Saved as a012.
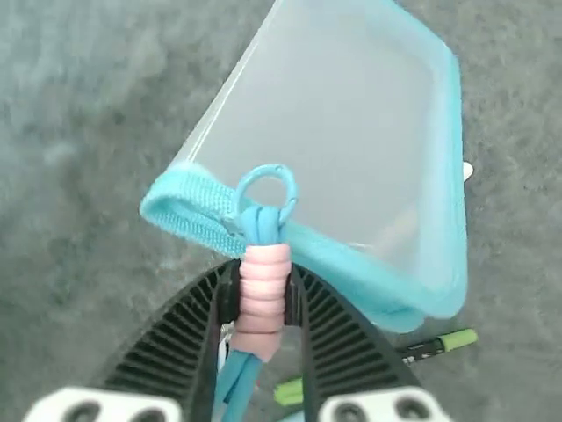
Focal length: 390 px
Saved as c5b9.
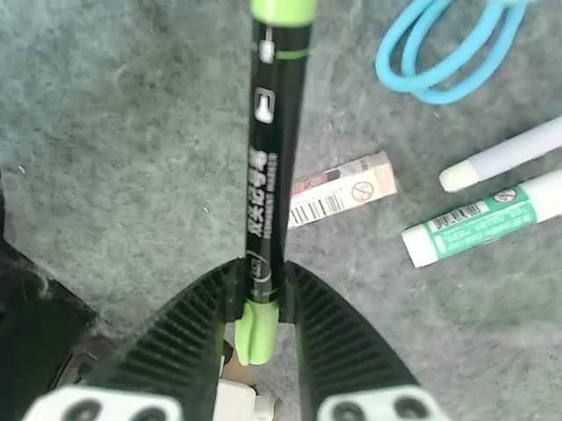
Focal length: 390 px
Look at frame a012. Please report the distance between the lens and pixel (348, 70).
The estimated depth of pixel (348, 70) from the camera is 26.1 cm.

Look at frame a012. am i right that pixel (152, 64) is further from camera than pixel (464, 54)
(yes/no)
No

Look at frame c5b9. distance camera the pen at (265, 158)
The range from the camera to the pen at (265, 158) is 10.0 cm.

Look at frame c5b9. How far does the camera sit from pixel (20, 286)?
From the lens, pixel (20, 286) is about 22.7 cm away.

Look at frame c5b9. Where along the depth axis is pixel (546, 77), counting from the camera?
Along the camera's viewing axis, pixel (546, 77) is 16.9 cm out.

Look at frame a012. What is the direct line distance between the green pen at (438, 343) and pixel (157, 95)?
The estimated distance from pixel (157, 95) to the green pen at (438, 343) is 24.0 cm.

